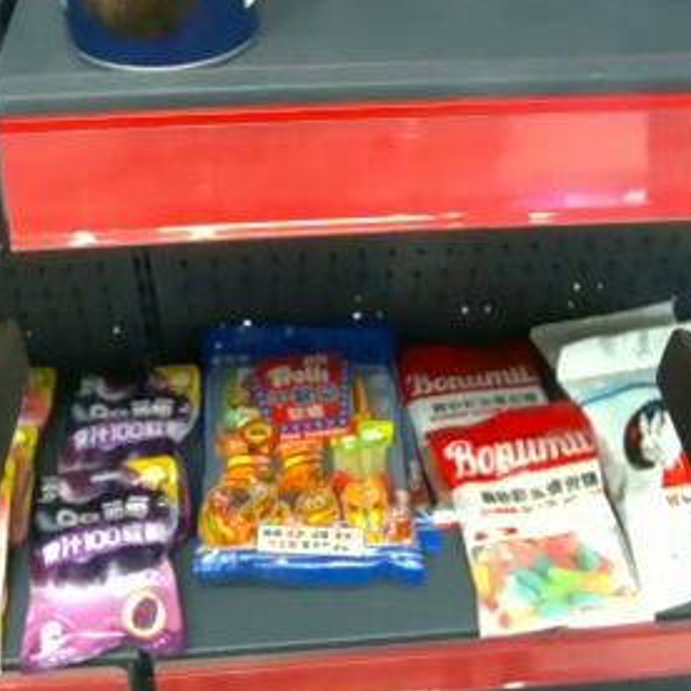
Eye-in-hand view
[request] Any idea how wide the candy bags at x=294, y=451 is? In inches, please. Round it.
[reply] roughly 6in
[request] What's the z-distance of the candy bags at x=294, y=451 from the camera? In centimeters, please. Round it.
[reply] roughly 62cm
